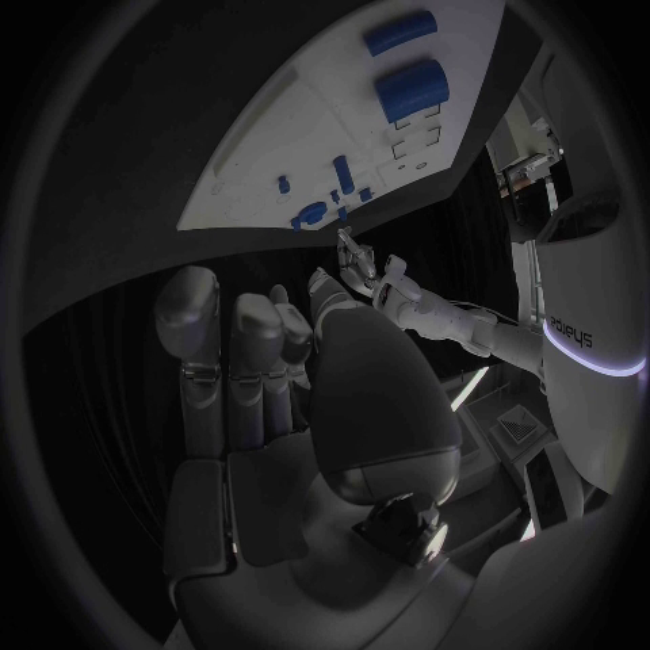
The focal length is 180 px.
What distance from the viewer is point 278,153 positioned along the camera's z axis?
5.69 inches

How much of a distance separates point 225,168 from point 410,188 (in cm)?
46.1

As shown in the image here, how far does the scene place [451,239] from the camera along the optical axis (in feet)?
3.953

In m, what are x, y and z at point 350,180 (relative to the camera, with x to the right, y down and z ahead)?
(0.035, -0.135, 0.189)

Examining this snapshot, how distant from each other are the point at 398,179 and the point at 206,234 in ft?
1.241

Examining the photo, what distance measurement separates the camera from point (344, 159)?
0.184 m

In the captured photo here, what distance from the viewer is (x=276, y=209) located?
0.940 ft

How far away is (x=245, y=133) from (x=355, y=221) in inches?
20.82

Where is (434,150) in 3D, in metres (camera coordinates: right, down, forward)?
(0.191, -0.233, 0.219)

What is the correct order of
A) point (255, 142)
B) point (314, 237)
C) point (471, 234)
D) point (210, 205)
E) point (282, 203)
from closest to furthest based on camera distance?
point (255, 142) < point (210, 205) < point (282, 203) < point (314, 237) < point (471, 234)

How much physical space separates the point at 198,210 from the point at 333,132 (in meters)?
0.177

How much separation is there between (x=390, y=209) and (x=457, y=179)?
23.6cm

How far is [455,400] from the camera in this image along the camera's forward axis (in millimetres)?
1410

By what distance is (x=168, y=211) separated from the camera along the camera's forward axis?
15.8 centimetres

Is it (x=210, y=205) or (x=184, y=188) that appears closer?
(x=184, y=188)

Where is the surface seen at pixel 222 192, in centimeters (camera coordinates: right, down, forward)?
(-11.8, -12.6, 17.9)

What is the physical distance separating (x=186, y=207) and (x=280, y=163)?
124mm

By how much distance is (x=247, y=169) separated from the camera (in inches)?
5.76

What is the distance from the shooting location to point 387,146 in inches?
7.95

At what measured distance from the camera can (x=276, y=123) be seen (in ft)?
0.359

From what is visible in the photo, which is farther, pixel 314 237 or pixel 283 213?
pixel 314 237

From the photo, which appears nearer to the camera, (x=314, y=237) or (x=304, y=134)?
(x=304, y=134)

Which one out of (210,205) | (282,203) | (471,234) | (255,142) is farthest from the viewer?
(471,234)
